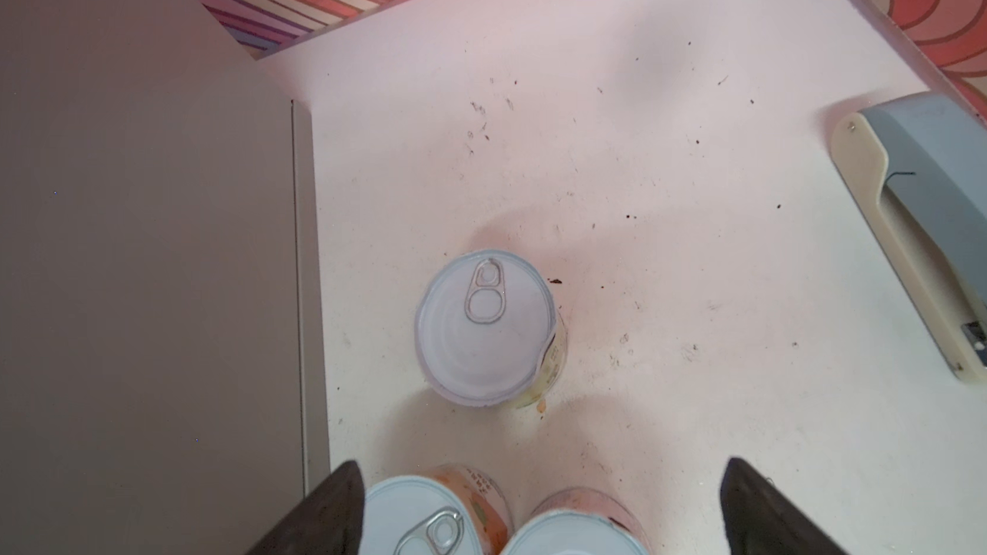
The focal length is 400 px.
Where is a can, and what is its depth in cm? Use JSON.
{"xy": [489, 326], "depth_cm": 20.2}
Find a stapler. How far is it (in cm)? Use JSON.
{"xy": [906, 159], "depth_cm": 21.4}
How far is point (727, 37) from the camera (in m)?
0.32
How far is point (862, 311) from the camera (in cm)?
23.0
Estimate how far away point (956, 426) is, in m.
0.20
